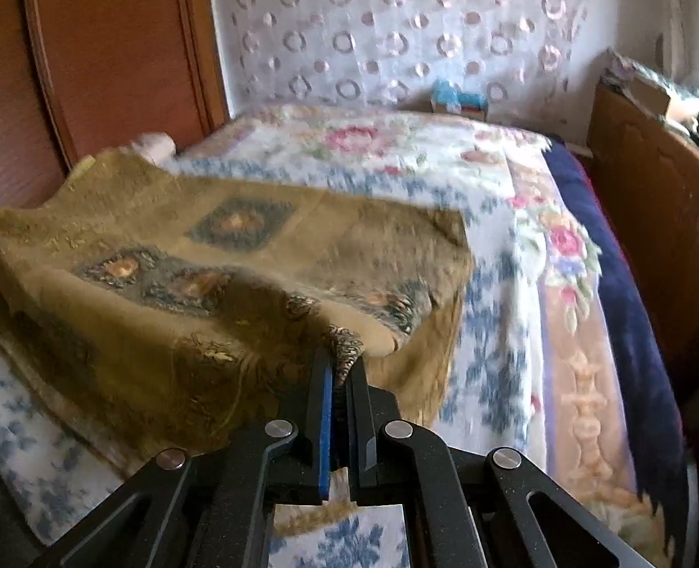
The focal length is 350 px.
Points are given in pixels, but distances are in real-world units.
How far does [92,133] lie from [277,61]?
1.551 meters

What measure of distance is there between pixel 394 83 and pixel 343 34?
44.1cm

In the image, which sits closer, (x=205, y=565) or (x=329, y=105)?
(x=205, y=565)

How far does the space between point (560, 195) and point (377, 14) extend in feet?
4.949

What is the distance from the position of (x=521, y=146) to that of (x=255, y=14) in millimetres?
1813

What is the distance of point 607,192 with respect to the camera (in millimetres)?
1506

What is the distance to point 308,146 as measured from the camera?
1.266 metres

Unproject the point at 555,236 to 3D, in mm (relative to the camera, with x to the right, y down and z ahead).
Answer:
(554, -124, 834)

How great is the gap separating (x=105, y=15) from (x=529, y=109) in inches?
86.31

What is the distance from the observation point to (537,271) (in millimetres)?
732

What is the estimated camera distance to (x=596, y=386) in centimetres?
51.1

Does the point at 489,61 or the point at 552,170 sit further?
the point at 489,61

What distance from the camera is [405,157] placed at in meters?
1.187

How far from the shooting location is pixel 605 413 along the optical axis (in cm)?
47.0

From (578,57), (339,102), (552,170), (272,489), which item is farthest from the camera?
(339,102)

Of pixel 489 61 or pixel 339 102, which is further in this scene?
pixel 339 102

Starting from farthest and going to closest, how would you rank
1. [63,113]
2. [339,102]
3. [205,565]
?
[339,102]
[63,113]
[205,565]

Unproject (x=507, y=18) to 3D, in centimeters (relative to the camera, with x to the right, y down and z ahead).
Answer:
(90.5, -148.2, 143.3)

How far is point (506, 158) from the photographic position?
1.186 meters

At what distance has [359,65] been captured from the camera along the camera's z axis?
1.895 metres

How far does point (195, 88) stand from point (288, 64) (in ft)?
3.250

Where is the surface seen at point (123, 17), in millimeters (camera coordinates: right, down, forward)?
(-748, -887, 741)

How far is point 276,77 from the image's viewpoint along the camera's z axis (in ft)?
6.715
